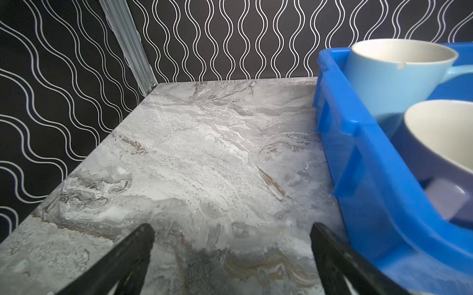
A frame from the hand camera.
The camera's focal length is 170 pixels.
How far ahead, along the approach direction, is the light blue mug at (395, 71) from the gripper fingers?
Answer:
9.6 centimeters
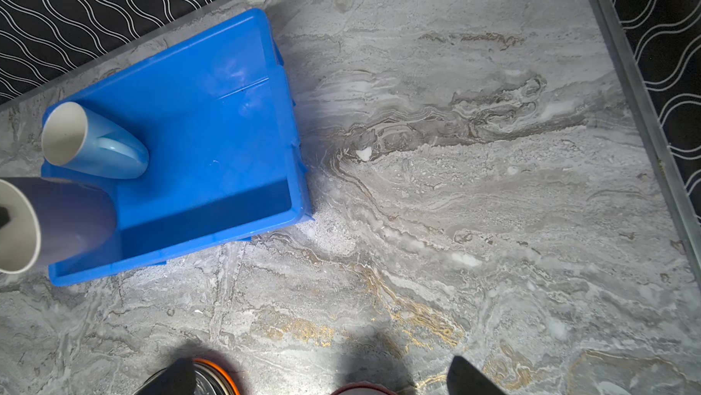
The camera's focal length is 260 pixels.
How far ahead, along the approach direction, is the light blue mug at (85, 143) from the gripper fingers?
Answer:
28.5 centimeters
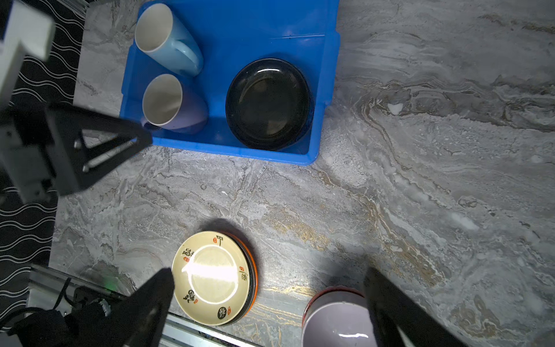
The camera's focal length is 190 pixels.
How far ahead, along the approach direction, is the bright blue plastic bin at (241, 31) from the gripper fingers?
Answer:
39.4 centimeters
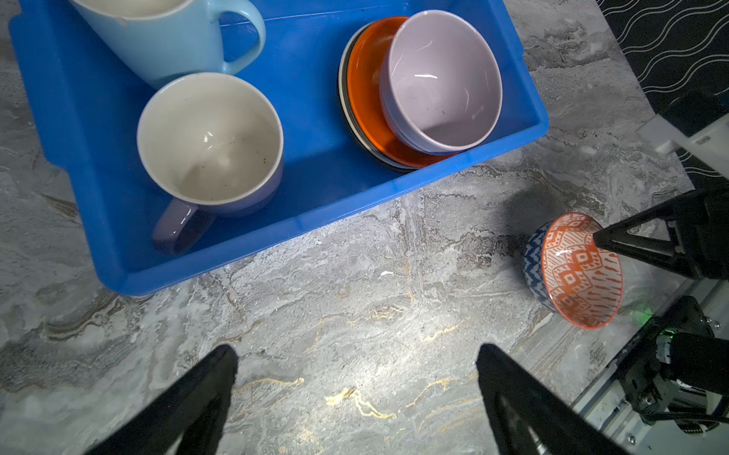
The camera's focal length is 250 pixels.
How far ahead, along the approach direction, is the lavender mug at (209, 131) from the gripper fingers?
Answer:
16.5 centimeters
